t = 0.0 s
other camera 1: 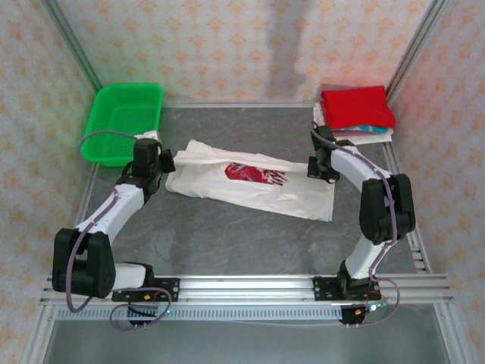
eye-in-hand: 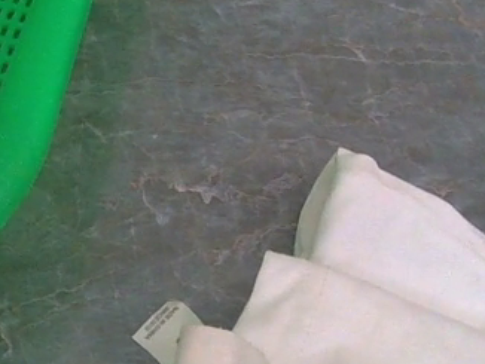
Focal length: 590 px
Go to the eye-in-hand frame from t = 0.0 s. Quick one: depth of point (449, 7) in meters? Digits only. 0.392
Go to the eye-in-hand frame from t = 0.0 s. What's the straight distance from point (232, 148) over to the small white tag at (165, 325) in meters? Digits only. 0.099
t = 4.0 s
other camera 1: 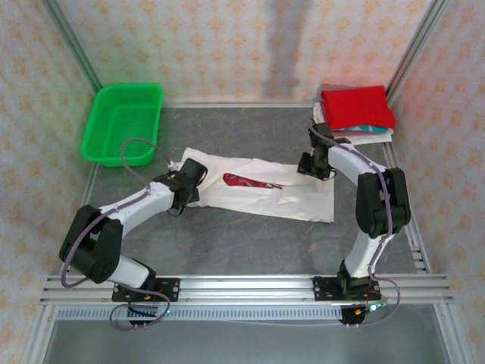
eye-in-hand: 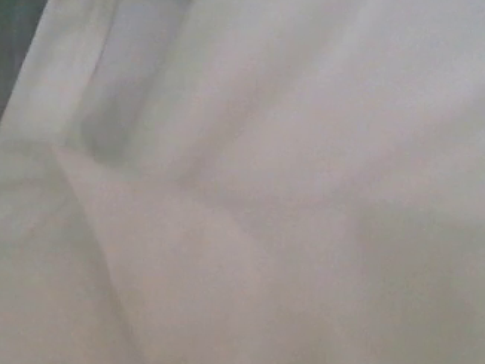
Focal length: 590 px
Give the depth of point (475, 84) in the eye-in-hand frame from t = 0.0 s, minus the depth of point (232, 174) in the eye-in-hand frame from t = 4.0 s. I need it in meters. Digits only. 0.221
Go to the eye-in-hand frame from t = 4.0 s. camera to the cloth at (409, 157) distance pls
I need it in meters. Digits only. 0.139
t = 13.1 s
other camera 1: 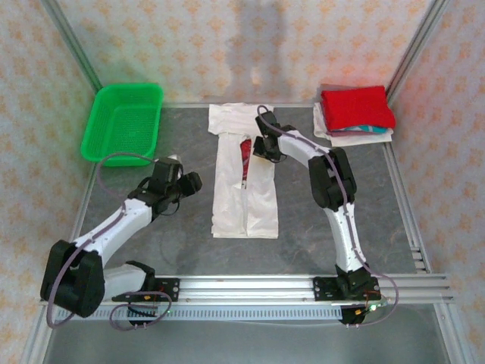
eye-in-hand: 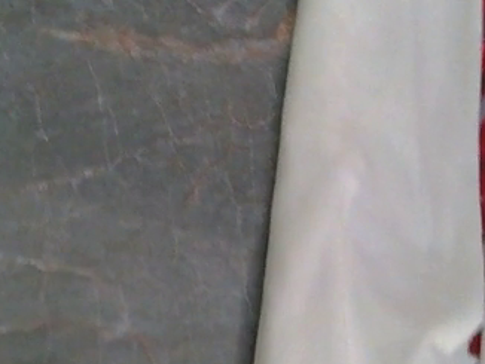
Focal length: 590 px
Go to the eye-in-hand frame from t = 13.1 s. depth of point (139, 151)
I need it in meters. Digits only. 0.205
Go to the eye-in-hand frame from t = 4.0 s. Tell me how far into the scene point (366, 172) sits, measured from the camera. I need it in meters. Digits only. 0.140
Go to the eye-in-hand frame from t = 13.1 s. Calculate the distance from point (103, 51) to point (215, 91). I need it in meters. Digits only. 0.044
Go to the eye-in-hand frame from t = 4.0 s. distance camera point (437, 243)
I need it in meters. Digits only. 0.138
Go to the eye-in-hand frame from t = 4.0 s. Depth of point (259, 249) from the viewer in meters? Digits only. 0.136
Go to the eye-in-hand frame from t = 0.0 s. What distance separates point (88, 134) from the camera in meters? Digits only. 0.283
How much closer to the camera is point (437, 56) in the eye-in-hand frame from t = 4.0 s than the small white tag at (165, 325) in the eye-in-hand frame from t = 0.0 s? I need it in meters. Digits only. 0.107
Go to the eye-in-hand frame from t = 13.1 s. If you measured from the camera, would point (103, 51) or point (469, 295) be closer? point (103, 51)
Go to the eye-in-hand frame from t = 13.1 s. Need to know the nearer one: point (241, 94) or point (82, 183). point (82, 183)
